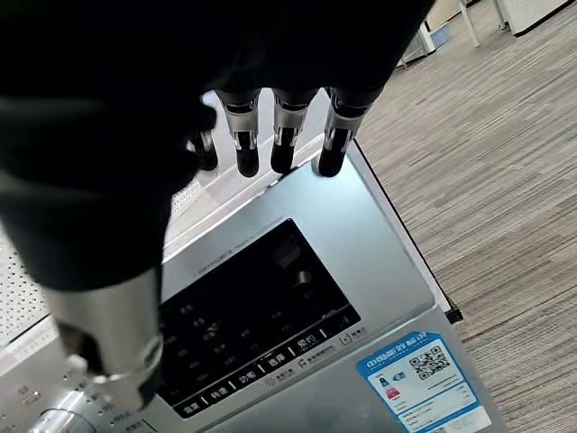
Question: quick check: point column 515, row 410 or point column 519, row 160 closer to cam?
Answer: Point column 515, row 410 is closer to the camera.

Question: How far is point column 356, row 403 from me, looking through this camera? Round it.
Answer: 0.28 meters.

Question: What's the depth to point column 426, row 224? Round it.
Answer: Approximately 1.26 meters.

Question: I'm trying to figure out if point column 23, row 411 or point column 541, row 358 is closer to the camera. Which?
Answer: Should be point column 23, row 411.

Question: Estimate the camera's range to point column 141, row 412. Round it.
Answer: The camera is 0.30 meters from point column 141, row 412.

